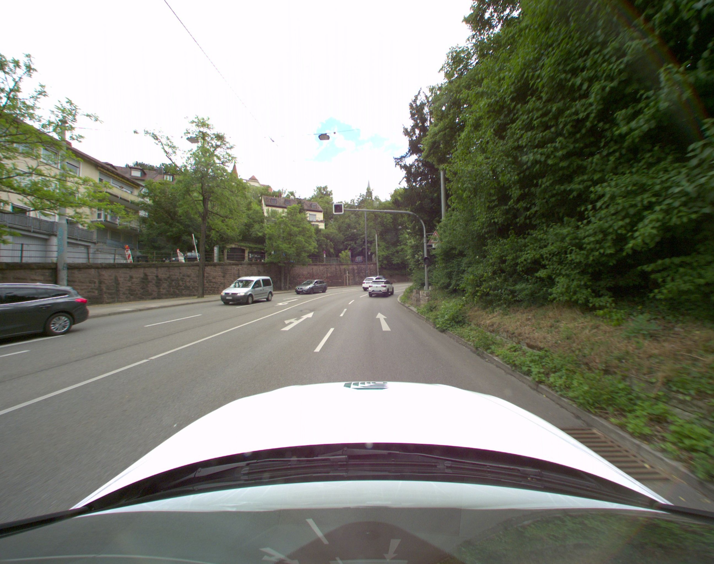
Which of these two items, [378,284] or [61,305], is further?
[378,284]

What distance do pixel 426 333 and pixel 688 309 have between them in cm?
512

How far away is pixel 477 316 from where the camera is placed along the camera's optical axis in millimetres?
7391

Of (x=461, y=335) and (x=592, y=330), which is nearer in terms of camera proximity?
(x=592, y=330)

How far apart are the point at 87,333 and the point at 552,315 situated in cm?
1214

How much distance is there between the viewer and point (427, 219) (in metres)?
15.4

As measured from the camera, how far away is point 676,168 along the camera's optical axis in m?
3.05

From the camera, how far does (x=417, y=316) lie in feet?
38.6

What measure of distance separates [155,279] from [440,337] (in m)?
21.2

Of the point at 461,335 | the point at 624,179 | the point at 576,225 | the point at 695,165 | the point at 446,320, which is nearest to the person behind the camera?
the point at 695,165

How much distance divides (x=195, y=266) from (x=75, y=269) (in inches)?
357

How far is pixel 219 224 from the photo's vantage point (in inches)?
863

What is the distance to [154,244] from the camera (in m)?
28.9

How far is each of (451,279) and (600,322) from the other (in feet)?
24.7

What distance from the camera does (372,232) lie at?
168 feet

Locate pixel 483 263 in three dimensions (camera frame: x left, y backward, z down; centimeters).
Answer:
(-354, -781, -50)

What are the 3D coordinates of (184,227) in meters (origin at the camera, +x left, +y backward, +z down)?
(19.37, -29.14, -5.72)

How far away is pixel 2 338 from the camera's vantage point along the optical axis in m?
6.45

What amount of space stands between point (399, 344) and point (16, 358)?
7999 mm

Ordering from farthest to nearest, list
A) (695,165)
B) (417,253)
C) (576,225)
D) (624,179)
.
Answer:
(417,253) > (576,225) > (624,179) > (695,165)

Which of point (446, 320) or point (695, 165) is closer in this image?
point (695, 165)

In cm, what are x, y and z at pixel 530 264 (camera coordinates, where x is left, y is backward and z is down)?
(-412, -652, -39)

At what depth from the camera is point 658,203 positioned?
3165 millimetres
